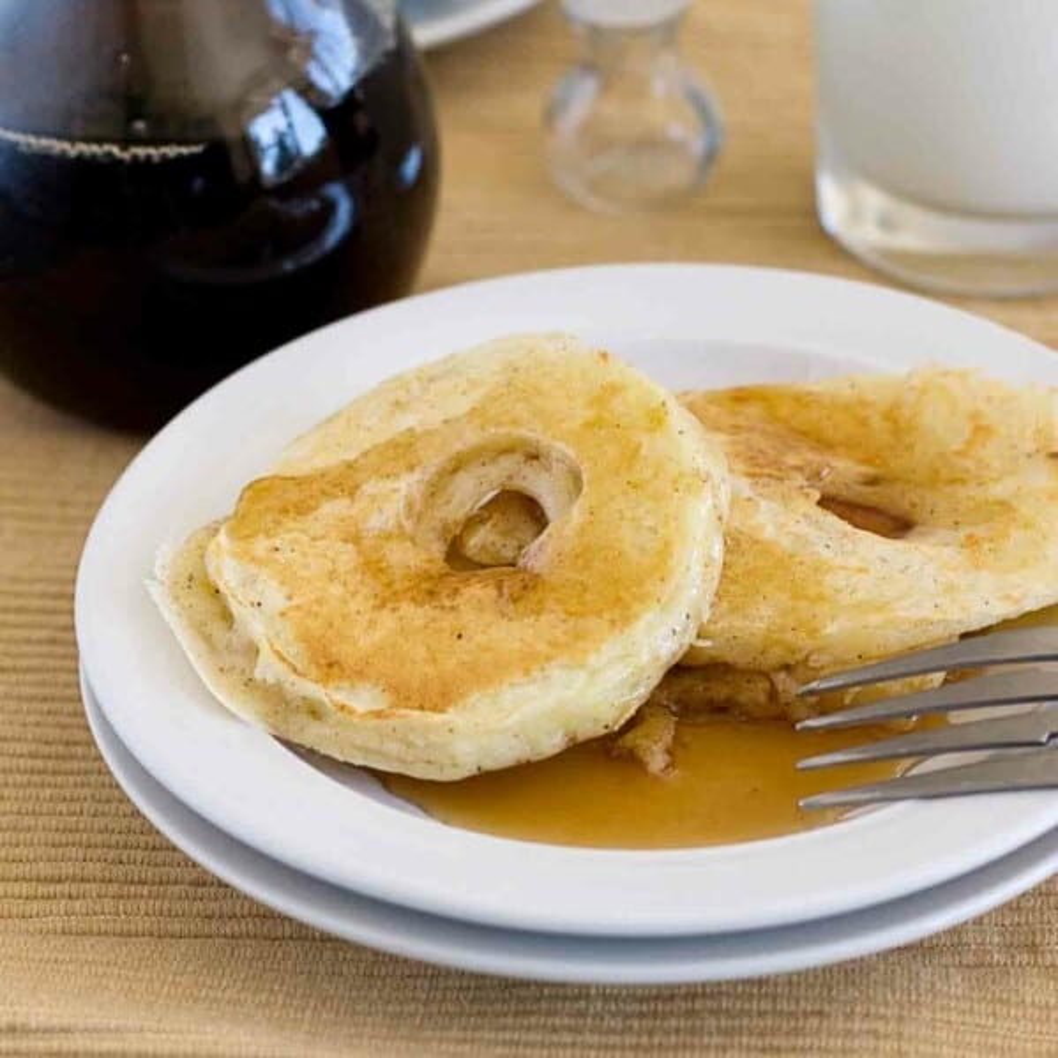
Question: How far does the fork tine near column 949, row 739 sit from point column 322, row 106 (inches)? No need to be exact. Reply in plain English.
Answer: Roughly 8 inches.

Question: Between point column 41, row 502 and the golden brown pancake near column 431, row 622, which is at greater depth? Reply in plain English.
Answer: Point column 41, row 502 is further away.

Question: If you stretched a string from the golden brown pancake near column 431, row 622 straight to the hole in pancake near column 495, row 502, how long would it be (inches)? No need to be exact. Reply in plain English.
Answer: My estimate is 2 inches.

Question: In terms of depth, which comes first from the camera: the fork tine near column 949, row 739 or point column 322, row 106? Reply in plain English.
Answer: It's the fork tine near column 949, row 739.

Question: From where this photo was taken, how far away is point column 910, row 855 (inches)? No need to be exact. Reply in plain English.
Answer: The camera is 17 inches from point column 910, row 855.

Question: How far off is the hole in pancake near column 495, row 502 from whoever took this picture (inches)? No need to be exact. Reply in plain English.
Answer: Somewhere near 20 inches.

